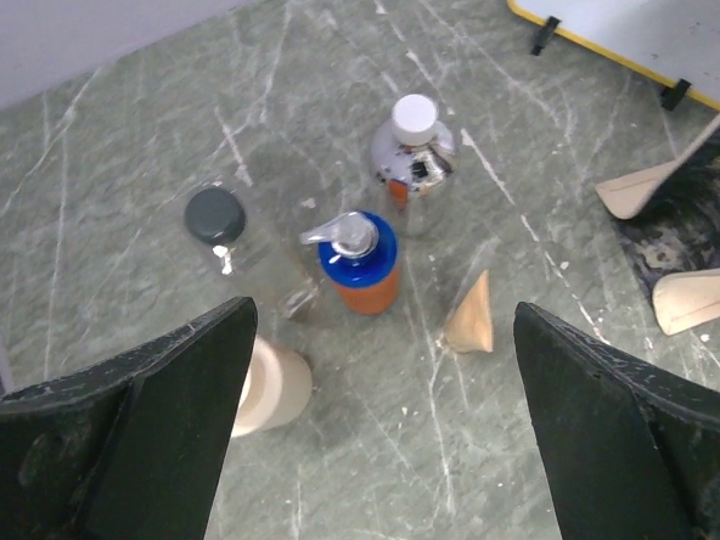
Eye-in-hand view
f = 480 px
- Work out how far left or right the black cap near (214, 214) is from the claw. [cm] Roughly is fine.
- Left: 11 centimetres.
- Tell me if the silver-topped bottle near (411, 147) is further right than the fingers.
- Yes.
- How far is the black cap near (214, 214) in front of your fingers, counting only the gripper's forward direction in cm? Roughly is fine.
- Around 12 centimetres.
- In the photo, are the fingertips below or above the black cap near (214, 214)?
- Below.
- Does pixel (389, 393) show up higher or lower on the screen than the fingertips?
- Lower.
